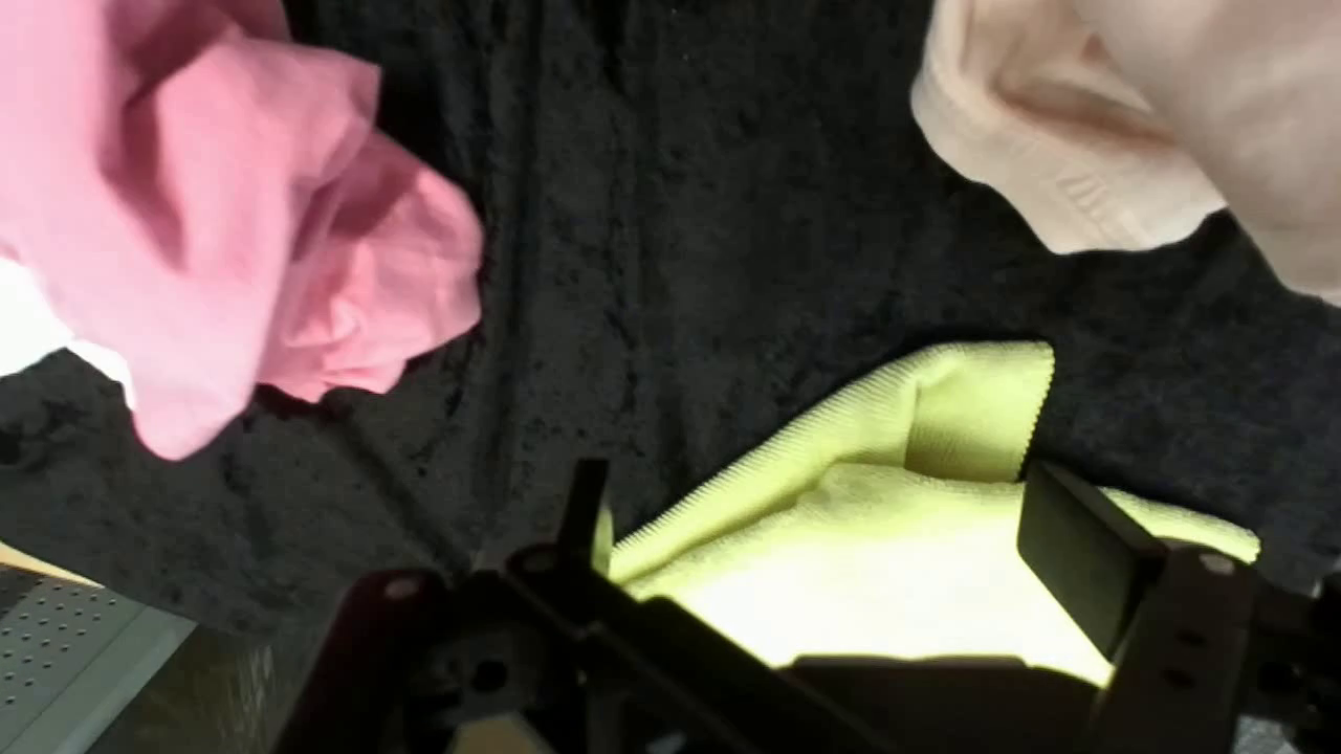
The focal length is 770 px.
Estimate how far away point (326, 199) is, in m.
0.203
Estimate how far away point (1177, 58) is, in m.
0.124
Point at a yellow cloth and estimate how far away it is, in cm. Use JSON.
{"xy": [835, 551], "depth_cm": 25.5}
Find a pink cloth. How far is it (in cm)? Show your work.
Position in the image: (244, 242)
Edge pixels: (54, 311), (374, 69)
Size in the image = sqrt((374 - 54)**2 + (311 - 69)**2) = 401 px
Real size ~ 10.6 cm
Depth = focal length * real size / size in the image = 770 * 10.6 / 401 = 20.4 cm
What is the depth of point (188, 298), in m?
0.191
